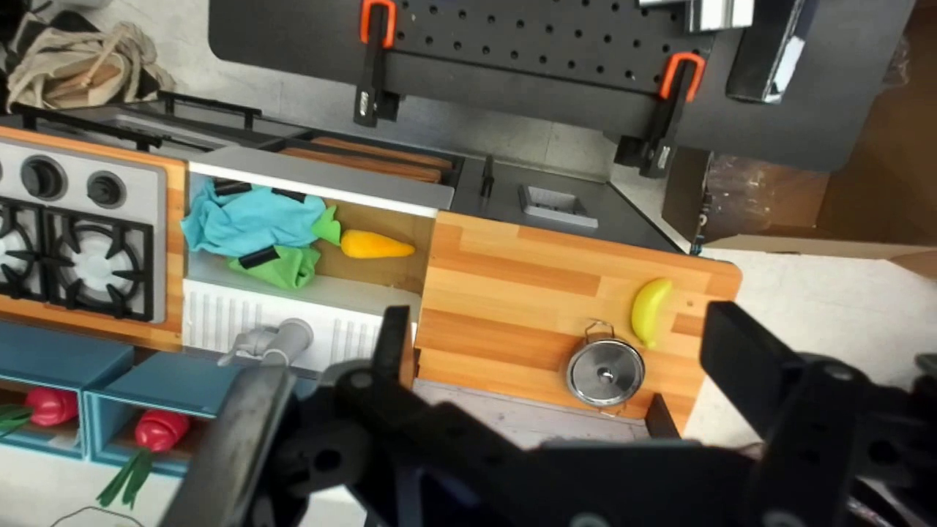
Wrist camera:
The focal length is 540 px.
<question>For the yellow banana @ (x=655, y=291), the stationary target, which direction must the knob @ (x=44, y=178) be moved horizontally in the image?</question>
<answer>right</answer>
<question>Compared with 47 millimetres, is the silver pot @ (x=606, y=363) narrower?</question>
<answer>no</answer>
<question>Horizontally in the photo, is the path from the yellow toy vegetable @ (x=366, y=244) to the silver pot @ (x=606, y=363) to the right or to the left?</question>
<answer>right</answer>
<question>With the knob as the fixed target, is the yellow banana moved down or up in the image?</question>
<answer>up</answer>
